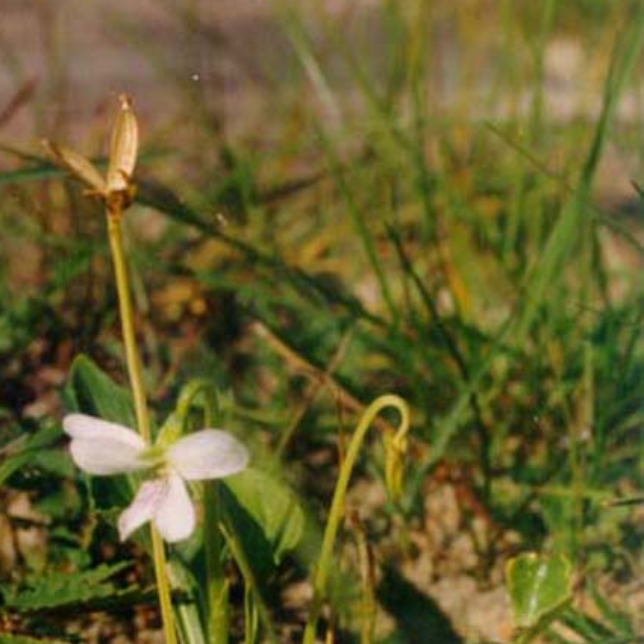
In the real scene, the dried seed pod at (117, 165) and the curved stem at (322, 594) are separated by 5.5 centimetres, point to point.
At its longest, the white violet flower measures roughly 1.8 centimetres.
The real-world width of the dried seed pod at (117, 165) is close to 1.0 centimetres.
